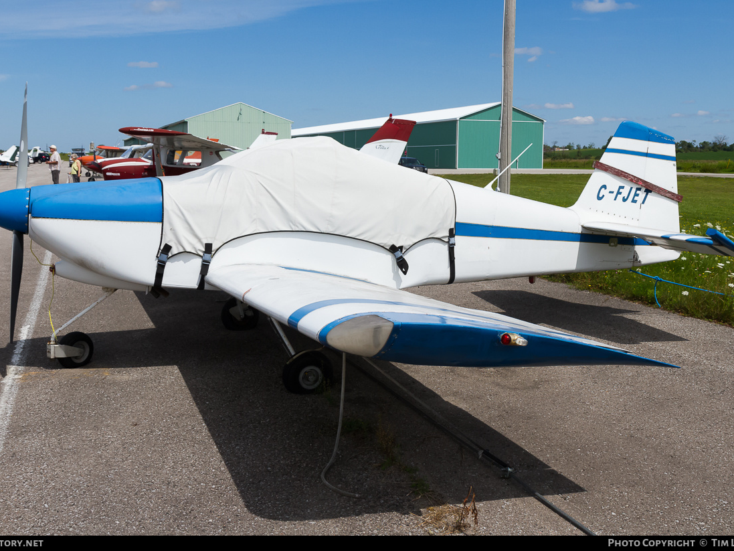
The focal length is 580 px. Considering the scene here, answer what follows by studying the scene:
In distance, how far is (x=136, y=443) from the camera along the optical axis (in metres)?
3.85

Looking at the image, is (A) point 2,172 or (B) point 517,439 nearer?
(B) point 517,439

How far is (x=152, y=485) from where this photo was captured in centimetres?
334

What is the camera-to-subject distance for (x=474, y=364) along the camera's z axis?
9.85 ft

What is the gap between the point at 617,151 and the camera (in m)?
6.95

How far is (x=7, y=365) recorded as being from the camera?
17.2 ft

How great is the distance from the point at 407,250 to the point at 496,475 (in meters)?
2.46

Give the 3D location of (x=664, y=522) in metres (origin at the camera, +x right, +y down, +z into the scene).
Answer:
(1.58, 1.31, 3.09)

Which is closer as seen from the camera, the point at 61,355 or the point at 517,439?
the point at 517,439

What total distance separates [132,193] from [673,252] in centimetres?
610

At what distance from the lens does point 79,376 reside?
5.03 metres

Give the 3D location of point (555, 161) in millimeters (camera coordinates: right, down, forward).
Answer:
(22385, -13619, 69197)

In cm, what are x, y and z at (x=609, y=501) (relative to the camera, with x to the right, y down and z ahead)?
(138, 128, 330)

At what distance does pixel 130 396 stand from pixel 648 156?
620 centimetres

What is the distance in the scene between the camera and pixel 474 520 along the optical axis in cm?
307

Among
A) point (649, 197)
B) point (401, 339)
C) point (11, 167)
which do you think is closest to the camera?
point (401, 339)

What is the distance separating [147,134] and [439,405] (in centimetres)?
1198

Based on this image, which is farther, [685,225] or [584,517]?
[685,225]

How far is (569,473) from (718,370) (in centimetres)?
278

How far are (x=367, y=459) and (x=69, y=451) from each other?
1.92m

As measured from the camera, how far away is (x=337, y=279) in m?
4.90

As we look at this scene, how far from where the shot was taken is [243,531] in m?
2.93

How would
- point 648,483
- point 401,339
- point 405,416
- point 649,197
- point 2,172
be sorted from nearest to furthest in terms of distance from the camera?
point 401,339, point 648,483, point 405,416, point 649,197, point 2,172
